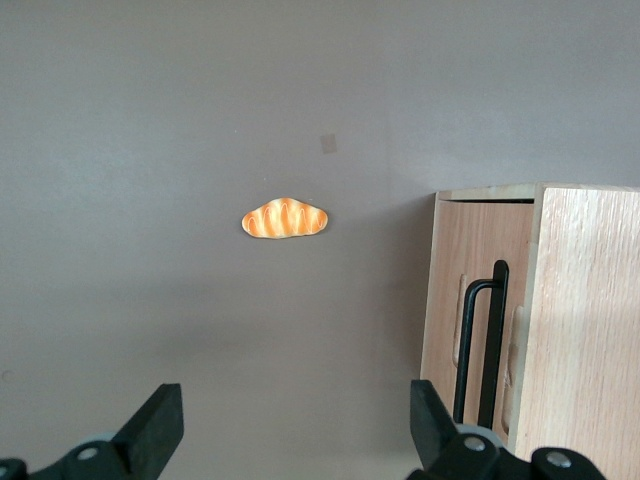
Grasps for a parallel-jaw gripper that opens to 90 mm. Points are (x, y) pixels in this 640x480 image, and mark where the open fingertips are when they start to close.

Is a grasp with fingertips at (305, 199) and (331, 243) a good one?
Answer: No

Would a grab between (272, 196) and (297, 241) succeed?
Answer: Yes

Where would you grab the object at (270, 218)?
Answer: [[285, 192], [286, 242]]

